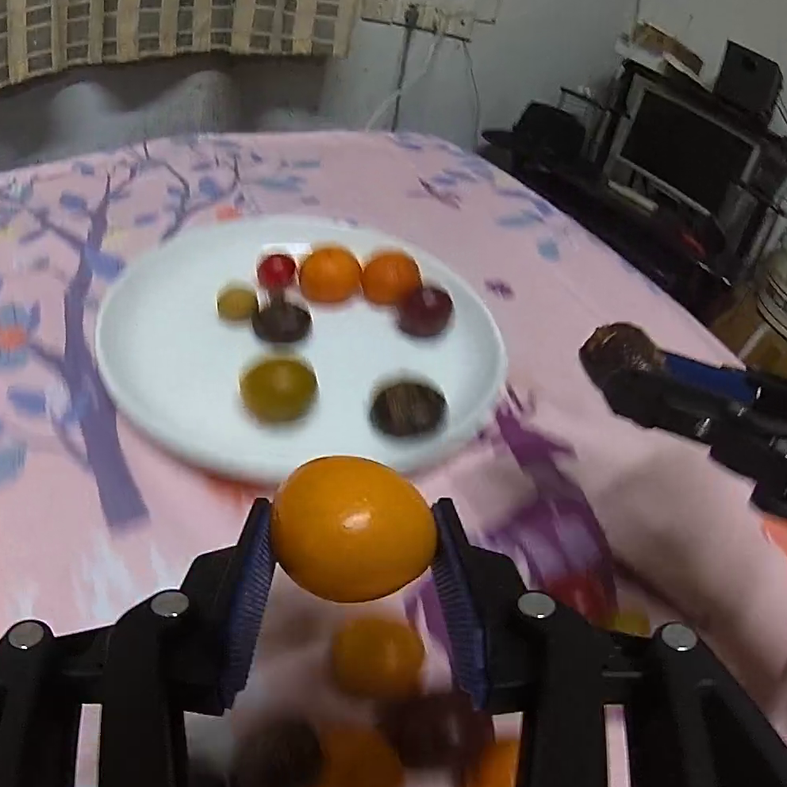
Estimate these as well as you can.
Imagine someone sliding the red cherry tomato located at <276, 273> over to the dark purple round fruit located at <426, 309>. Right or left, in the image? Answer: right
Using the wrist camera's axes, express the position of the white oval plate located at <170, 362> relative to the red cherry tomato located at <276, 273> as left/right, up/down and forward/back distances. Answer: left: 2.3 inches, down: 2.6 inches, back: 2.1 inches
Does the dark purple round fruit located at <426, 309> measure narrower than 3 inches? Return a boolean. Answer: true
